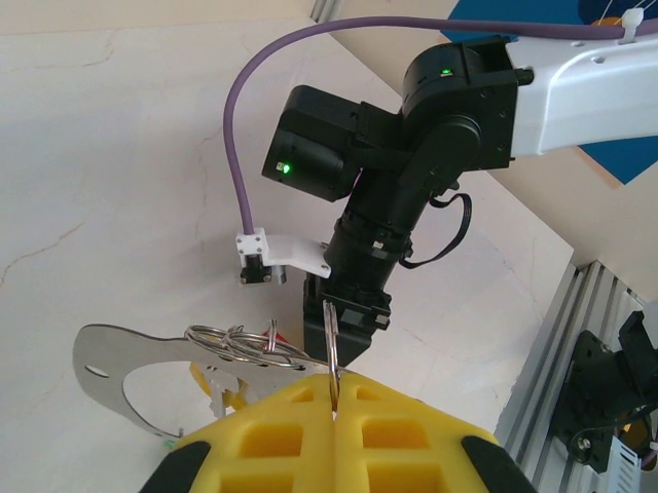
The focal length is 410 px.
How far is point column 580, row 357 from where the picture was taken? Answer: Approximately 21.4 in
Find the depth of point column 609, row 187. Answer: Approximately 26.7 in
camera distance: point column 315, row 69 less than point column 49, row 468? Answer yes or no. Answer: No
